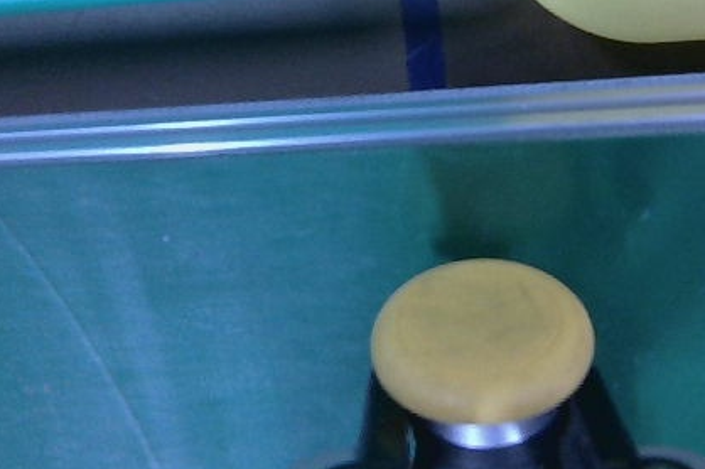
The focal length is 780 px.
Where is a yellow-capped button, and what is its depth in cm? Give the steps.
Pixel: (483, 339)
Edges: (371, 341), (592, 341)
Span in the image = 592 - 371 = 221 px
Physical span ≈ 3.9 cm
Distance from the camera = focal length × physical span / span in the image = 780 × 3.9 / 221 = 13.8 cm
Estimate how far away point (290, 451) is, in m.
0.186
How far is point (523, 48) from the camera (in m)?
0.211
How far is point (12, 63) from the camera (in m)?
0.227
